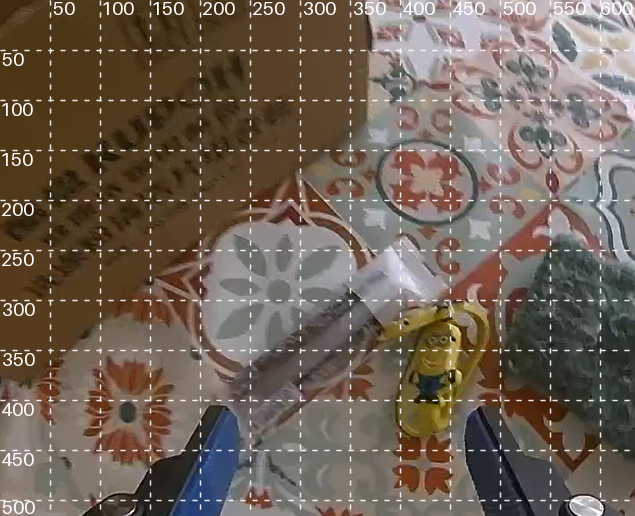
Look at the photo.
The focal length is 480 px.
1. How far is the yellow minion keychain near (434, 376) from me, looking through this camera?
Approximately 175 mm
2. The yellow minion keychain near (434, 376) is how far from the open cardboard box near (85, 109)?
Approximately 155 mm
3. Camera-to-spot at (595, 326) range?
Approximately 170 mm
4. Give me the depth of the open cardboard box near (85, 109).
Approximately 131 mm
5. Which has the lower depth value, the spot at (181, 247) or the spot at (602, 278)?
The spot at (602, 278)
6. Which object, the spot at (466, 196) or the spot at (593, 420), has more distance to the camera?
The spot at (466, 196)
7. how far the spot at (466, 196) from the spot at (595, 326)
Approximately 91 mm
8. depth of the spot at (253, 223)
Approximately 236 mm
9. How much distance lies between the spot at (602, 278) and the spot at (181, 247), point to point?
Approximately 195 mm
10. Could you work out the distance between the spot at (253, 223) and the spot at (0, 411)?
Approximately 177 mm
